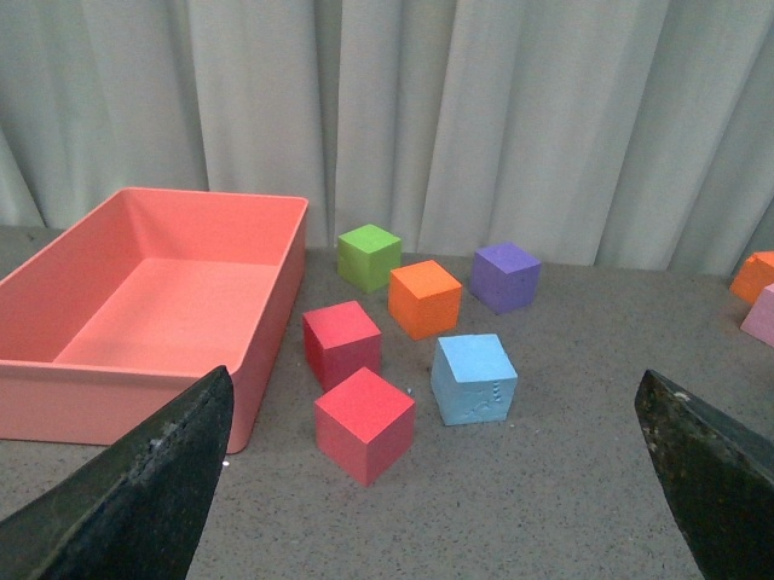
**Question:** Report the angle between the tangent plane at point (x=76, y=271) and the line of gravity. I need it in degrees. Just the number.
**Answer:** 2

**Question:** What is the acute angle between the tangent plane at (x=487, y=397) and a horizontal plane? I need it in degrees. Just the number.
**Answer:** 89

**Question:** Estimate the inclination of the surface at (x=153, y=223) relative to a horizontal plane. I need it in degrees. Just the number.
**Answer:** 90

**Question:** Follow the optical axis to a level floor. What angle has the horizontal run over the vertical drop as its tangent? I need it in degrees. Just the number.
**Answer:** 58

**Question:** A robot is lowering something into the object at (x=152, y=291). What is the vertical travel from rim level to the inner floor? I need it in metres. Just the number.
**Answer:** 0.098

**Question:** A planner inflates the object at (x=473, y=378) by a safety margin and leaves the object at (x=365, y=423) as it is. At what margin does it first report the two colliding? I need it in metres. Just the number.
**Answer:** 0.043

